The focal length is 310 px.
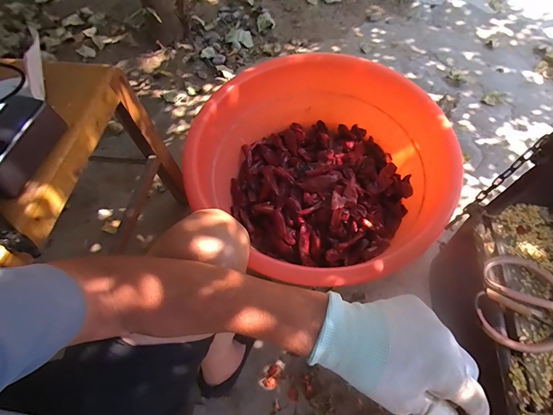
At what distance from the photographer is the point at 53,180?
44.9 centimetres

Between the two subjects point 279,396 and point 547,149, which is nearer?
point 547,149

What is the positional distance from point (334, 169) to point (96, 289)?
2.055 feet

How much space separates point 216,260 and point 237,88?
1.870 ft

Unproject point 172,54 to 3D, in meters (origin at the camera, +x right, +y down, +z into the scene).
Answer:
(-0.371, -0.548, 1.139)

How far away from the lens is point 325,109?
92.2cm

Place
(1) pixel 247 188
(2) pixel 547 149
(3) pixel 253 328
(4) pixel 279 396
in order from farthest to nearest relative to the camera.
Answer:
1. (1) pixel 247 188
2. (4) pixel 279 396
3. (2) pixel 547 149
4. (3) pixel 253 328

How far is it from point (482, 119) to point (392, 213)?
22.52 inches

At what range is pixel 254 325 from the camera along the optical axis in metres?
0.262

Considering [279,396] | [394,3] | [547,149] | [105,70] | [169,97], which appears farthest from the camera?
[394,3]

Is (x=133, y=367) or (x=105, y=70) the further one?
(x=105, y=70)

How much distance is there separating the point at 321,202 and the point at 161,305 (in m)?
0.527

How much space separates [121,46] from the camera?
116.9 cm

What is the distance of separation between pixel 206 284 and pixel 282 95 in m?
0.706

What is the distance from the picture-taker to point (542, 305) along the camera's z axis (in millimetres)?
368

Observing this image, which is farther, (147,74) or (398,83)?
(147,74)

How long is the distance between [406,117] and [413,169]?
13.3cm

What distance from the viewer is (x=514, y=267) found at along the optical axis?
1.286 feet

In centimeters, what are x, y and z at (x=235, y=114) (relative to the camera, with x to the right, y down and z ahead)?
(-10.8, -24.5, 82.8)

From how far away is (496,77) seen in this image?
3.665ft

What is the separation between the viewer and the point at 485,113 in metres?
1.038

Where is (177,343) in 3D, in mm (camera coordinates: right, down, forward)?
(-114, 157, 367)

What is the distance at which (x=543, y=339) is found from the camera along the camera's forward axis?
0.350 meters
